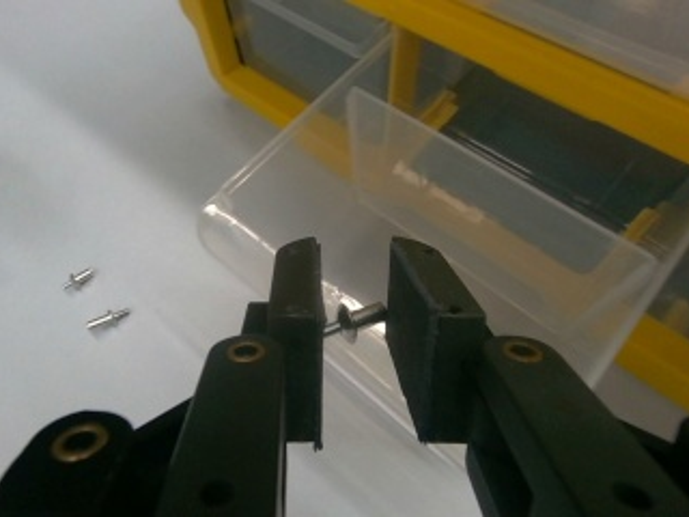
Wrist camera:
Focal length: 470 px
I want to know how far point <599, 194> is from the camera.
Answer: I'd estimate 0.240 metres.
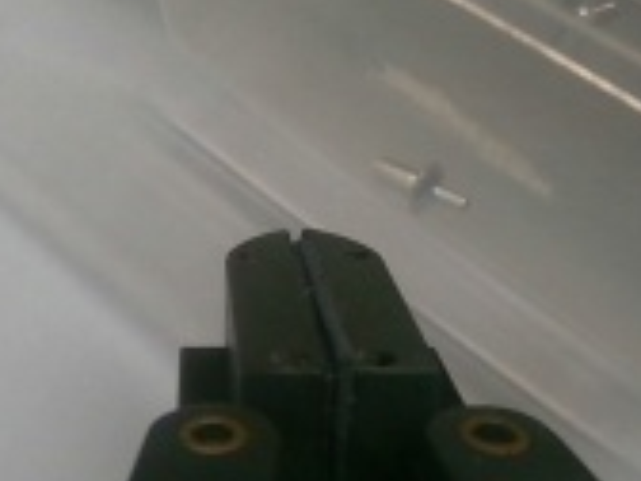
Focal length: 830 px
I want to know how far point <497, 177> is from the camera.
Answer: I'd estimate 0.178 metres.
